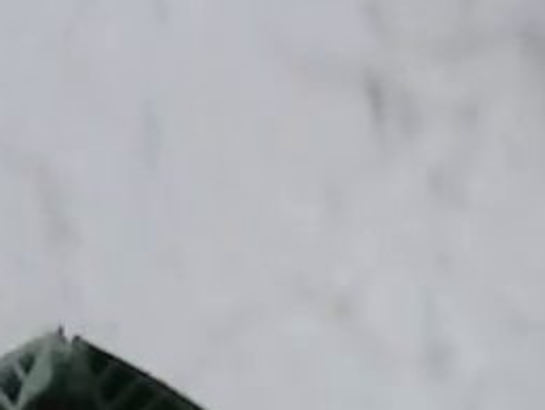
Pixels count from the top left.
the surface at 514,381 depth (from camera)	209 millimetres
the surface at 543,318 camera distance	211 millimetres
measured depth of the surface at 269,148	221 millimetres
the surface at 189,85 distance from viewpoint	225 millimetres
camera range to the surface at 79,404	119 millimetres
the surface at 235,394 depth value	214 millimetres
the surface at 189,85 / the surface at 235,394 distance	72 millimetres
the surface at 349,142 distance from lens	220 millimetres
